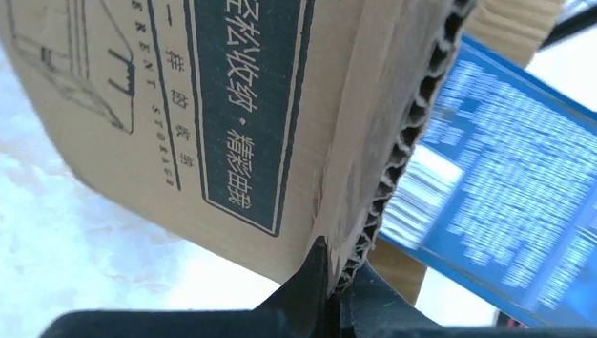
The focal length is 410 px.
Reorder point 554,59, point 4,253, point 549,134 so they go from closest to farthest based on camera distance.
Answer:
point 549,134 < point 4,253 < point 554,59

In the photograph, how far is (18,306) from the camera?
308mm

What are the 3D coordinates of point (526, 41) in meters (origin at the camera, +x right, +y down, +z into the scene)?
(0.136, -0.076, 0.237)

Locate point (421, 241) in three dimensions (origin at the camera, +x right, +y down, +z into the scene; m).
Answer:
(0.059, 0.034, 0.191)

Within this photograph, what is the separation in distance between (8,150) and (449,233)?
315mm

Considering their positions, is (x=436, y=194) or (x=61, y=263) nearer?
(x=436, y=194)

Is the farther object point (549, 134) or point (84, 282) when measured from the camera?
point (84, 282)

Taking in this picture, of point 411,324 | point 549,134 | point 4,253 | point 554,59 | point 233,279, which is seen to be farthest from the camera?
point 554,59

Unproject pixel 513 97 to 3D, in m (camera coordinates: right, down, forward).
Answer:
(0.101, -0.033, 0.185)

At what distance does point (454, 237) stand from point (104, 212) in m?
0.268

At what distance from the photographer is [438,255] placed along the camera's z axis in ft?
0.623

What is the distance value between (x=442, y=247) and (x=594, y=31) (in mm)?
629

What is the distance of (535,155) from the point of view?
0.601 feet

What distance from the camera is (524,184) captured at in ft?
0.603

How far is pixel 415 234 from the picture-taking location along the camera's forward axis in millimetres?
192

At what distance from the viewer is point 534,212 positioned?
18.3cm

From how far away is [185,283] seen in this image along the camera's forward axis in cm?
34.8

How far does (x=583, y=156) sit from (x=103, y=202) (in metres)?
0.326

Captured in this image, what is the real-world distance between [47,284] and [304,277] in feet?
0.936

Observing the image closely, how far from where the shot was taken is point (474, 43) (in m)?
0.190

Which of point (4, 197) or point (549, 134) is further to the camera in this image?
point (4, 197)

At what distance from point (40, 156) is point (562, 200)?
349 mm

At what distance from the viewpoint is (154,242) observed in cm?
34.5
